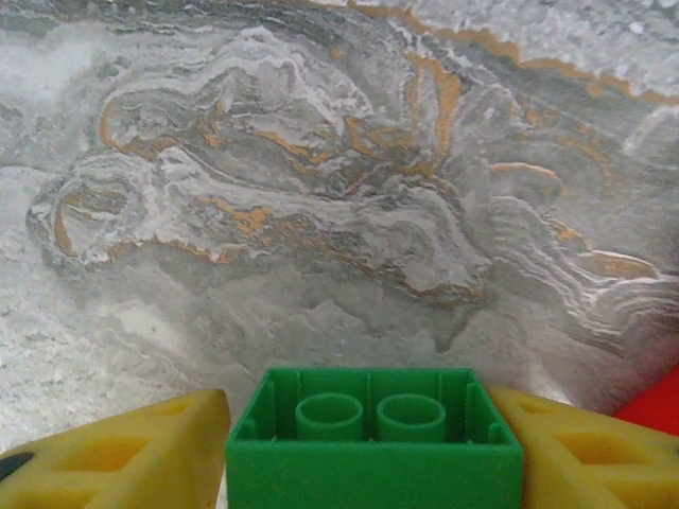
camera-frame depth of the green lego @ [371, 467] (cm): 6.2
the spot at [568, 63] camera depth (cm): 8.5
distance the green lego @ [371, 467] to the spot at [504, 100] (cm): 7.5
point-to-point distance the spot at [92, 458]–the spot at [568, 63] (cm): 11.7
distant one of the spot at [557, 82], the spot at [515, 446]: spot at [557, 82]
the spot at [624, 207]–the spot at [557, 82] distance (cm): 3.0
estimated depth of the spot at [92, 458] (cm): 6.9
